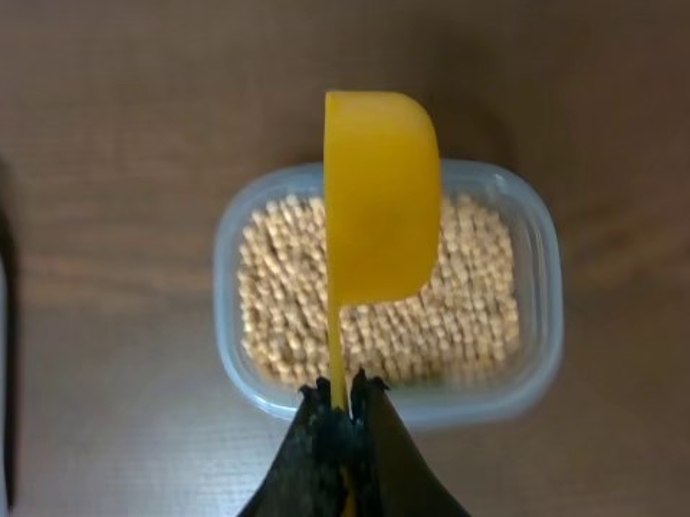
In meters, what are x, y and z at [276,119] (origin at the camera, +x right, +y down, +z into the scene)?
(-0.043, -0.088, 0.293)

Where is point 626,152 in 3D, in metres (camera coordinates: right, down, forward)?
(0.174, -0.065, 0.292)

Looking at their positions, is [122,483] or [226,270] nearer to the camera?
[226,270]

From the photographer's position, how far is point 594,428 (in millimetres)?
283

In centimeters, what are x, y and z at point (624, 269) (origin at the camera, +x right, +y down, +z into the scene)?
(17.0, 0.7, 28.8)

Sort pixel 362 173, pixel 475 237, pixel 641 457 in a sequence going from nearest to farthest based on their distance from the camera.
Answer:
1. pixel 362 173
2. pixel 475 237
3. pixel 641 457

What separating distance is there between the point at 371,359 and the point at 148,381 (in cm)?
14.6

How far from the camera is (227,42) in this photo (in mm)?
296

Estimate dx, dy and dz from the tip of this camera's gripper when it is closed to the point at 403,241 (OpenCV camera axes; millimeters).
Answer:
(17, -38, 18)

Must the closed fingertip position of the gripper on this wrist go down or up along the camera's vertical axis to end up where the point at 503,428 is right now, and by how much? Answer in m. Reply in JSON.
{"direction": "down", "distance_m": 0.068}

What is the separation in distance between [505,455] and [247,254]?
0.641ft

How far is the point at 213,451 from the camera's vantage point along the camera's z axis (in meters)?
0.284

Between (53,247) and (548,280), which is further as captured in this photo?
(53,247)

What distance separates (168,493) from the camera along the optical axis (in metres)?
0.283

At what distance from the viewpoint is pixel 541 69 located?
295 mm

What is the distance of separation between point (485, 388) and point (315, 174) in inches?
5.10

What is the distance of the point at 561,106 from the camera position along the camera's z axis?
0.963ft

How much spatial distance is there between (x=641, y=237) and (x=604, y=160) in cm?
5.3

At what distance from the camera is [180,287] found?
0.946 feet

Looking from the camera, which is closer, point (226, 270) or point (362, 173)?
point (362, 173)

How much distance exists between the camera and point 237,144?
0.959ft

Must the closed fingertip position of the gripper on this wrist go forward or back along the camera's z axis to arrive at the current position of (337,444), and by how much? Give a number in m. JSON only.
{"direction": "back", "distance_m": 0.020}

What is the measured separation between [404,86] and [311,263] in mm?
136

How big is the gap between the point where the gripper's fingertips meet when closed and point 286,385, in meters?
0.133

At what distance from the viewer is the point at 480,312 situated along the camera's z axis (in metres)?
0.243

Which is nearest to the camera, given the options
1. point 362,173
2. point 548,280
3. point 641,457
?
point 362,173

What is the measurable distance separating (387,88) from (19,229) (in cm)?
25.2
